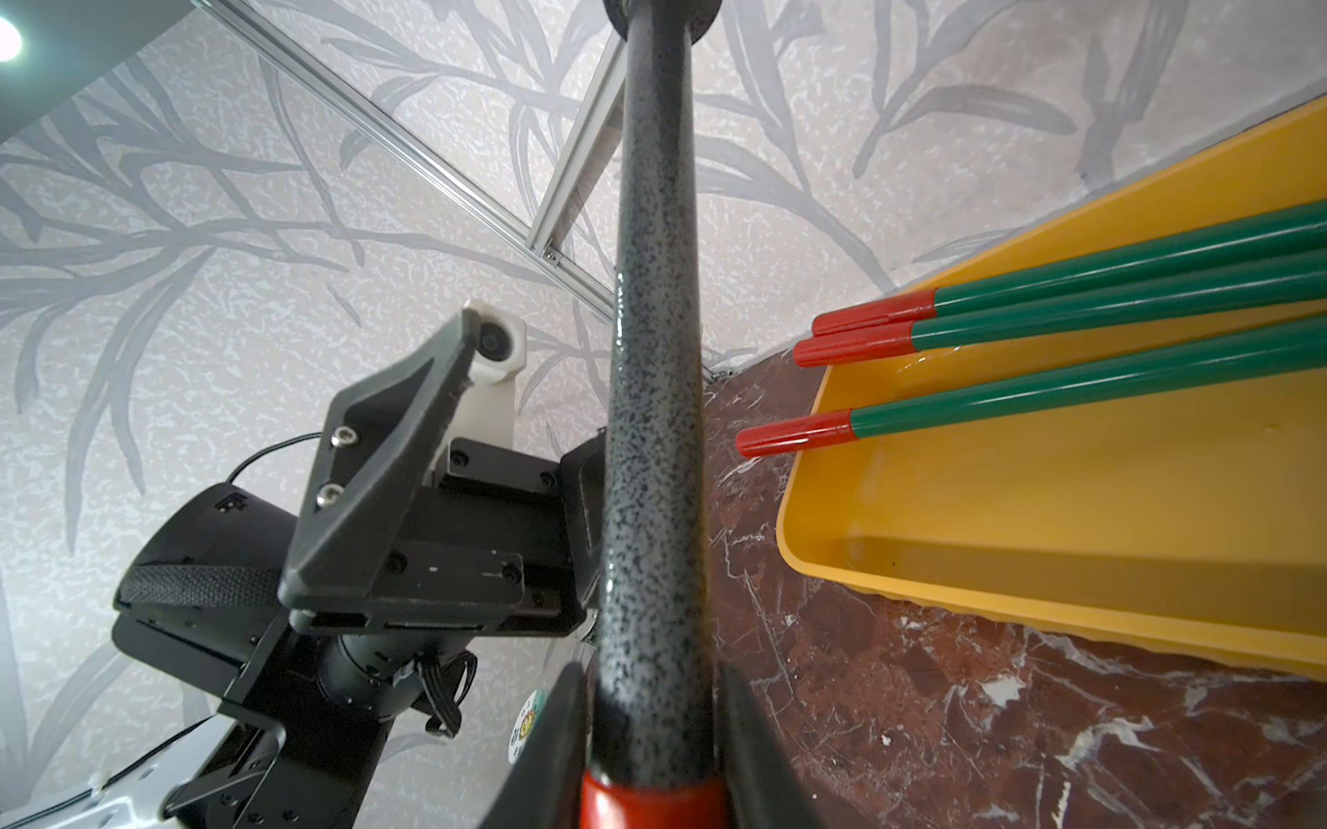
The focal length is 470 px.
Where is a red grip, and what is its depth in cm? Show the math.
Pixel: (905, 306)
Edge pixels: (812, 322), (934, 302)
Span in pixels = √((934 − 812)² + (322 − 302)²) = 124 px
Physical span ≈ 10.1 cm
Distance = focal length × physical span / span in pixels = 470 × 10.1 / 124 = 38.3 cm
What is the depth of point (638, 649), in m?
0.080
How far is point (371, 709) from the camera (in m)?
0.205
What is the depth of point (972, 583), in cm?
30.1
